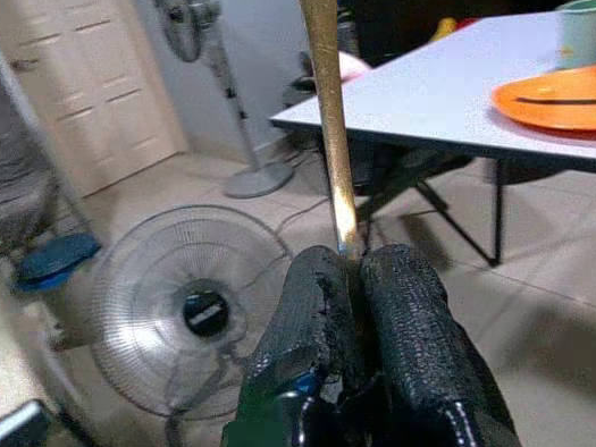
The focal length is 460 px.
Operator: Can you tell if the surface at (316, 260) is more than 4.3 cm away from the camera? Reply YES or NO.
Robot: YES.
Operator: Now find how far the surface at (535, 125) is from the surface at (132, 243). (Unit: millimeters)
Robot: About 794 mm.
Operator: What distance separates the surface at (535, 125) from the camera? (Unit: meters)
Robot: About 0.448 m.
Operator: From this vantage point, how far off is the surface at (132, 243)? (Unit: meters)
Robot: About 0.974 m.
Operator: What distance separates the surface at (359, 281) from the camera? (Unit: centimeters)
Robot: About 9.1 cm.
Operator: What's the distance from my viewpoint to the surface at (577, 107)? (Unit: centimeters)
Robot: About 47.0 cm.
